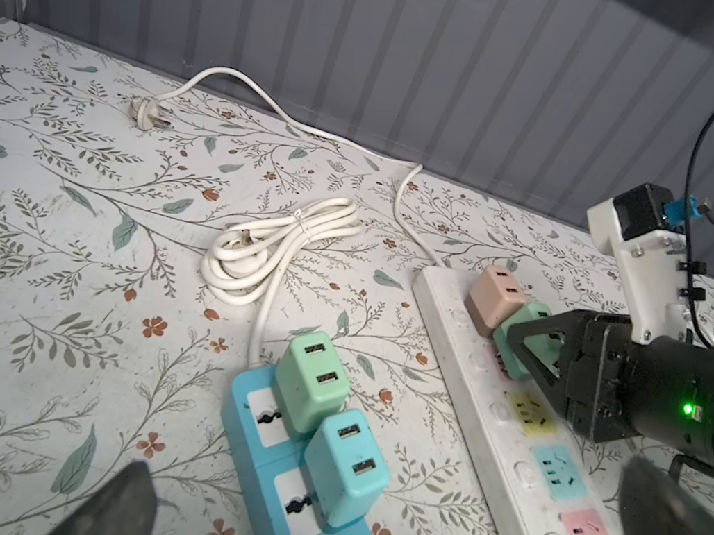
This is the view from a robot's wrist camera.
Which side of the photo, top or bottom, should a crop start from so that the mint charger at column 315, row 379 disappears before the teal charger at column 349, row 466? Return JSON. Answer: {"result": "top"}
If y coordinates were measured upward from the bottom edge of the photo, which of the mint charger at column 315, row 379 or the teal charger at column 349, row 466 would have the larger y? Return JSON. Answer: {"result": "the mint charger"}
